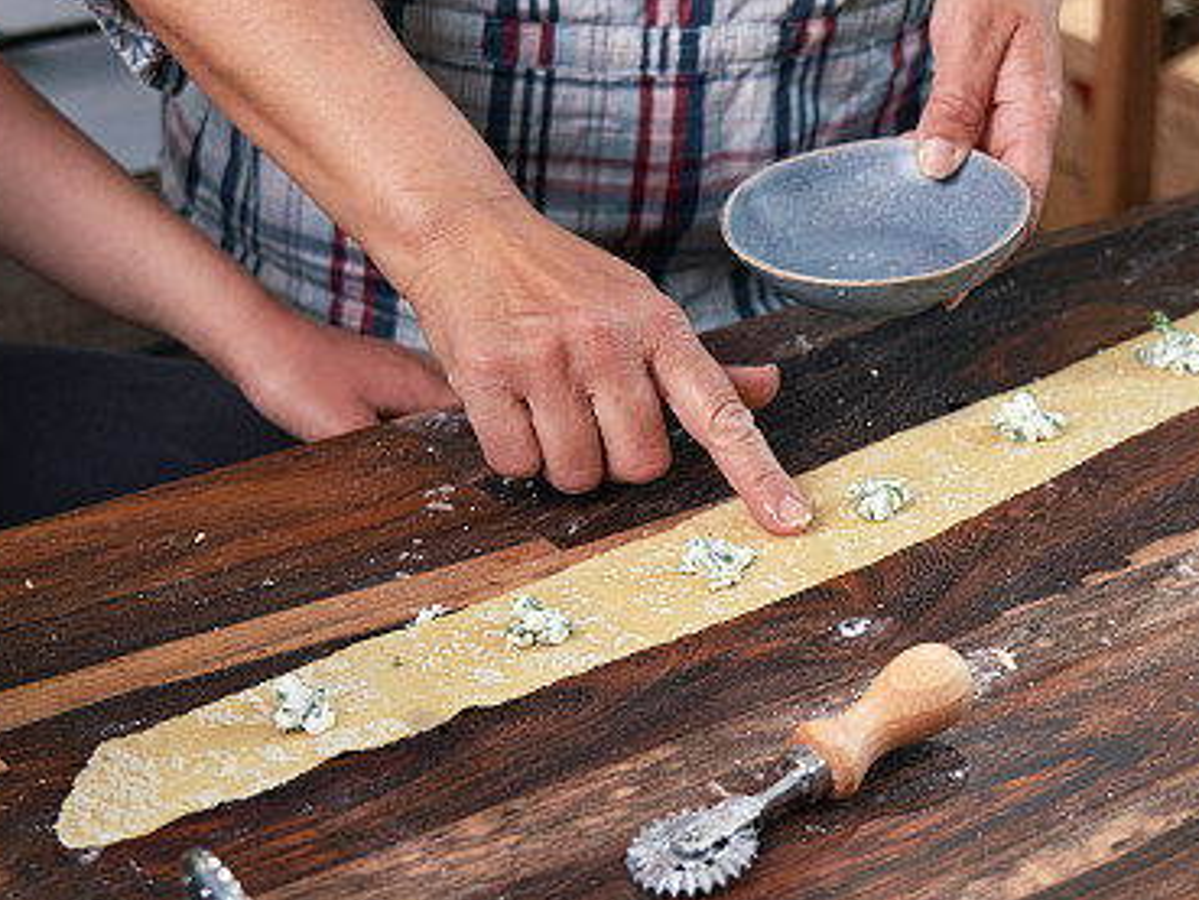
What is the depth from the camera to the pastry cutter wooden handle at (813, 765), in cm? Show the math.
Edges: (641, 887), (970, 665)
True size across the view ≈ 18.2 cm
Size in the image = √((970 − 641)² + (887 − 665)²) = 397 px
Focal length ≈ 2230 px
Distance from the camera = focal length × true size / size in the image = 2230 × 18.2 / 397 = 102.2 cm
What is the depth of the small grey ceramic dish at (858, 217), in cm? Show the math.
Edges: (729, 251), (1033, 201)
True size across the view ≈ 19.5 cm
Size in the image = √((1033 − 729)² + (251 − 201)²) = 308 px
Distance from the camera = focal length × true size / size in the image = 2230 × 19.5 / 308 = 141.2 cm
